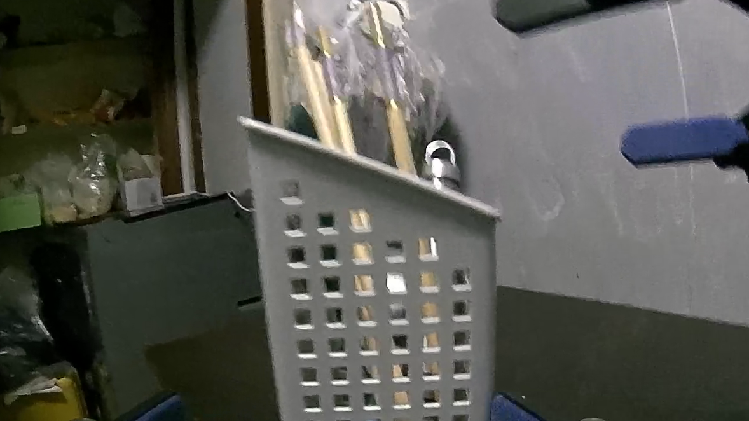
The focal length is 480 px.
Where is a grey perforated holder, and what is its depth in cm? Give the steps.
Position in the image: (376, 264)
Edges: (268, 330), (494, 302)
Apparent size = sqrt((494 - 268)**2 + (330 - 302)**2) = 228 px
Physical size ~ 7.3 cm
Depth = focal length * physical size / apparent size = 480 * 7.3 / 228 = 15.4 cm
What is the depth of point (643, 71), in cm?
42.3
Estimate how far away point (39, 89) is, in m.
1.570
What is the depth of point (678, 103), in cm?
39.9
